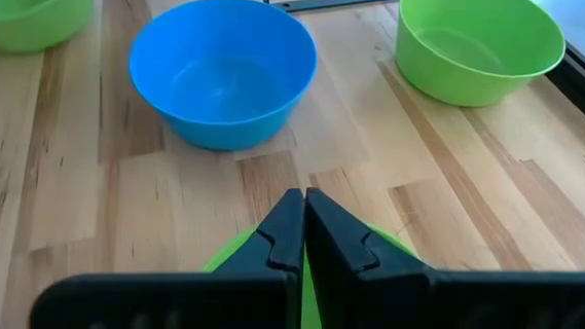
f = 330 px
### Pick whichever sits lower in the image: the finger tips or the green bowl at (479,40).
the finger tips

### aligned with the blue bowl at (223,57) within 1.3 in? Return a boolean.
false

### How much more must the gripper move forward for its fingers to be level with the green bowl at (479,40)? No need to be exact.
roughly 22 cm

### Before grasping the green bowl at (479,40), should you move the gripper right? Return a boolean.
true

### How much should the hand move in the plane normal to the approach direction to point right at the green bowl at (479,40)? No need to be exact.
right by 17 cm, up by 4 cm

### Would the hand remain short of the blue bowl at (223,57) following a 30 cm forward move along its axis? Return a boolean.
false

